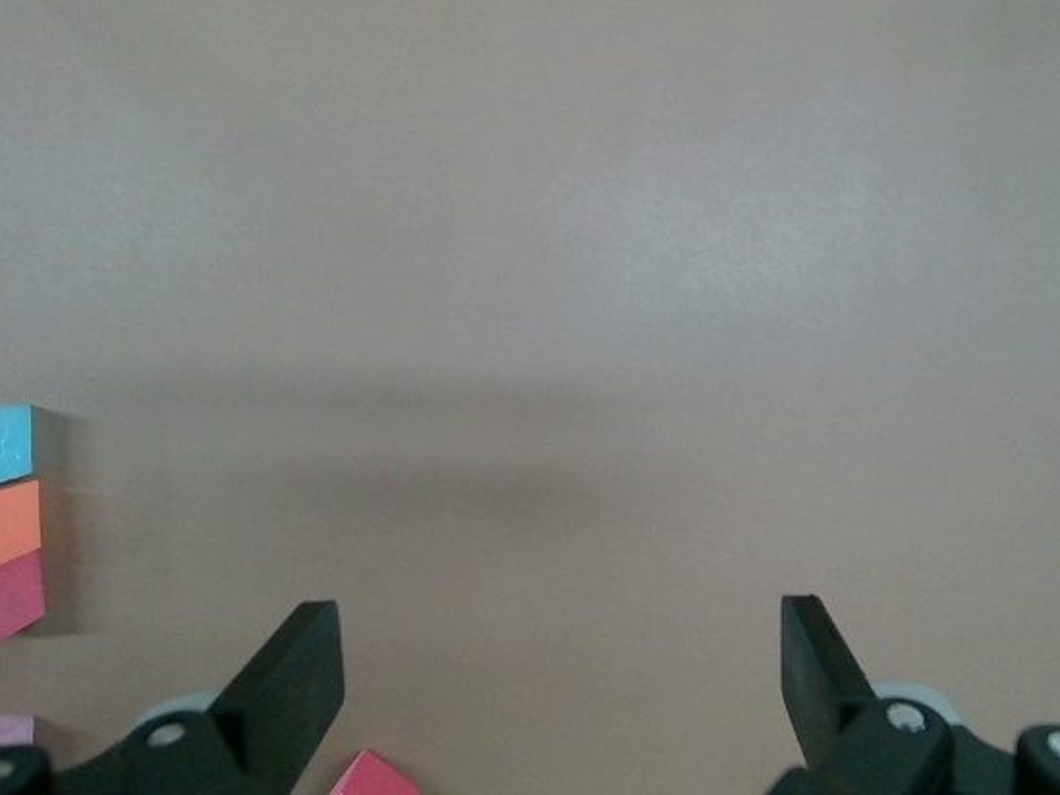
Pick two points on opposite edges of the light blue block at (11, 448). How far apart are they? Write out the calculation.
True size ≈ 6.1 cm
Opposite edges: (11, 406), (11, 479)
Size in the image = 479 - 406 = 73 px
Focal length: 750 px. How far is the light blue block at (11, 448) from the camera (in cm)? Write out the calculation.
Depth = focal length × true size / size in the image = 750 × 6.1 / 73 = 62.7 cm
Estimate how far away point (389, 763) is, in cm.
64.4
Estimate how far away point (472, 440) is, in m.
0.63
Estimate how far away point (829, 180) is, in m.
0.62
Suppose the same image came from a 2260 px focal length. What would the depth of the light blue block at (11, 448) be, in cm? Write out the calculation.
Depth = focal length × true size / size in the image = 2260 × 6.1 / 73 = 188.8 cm
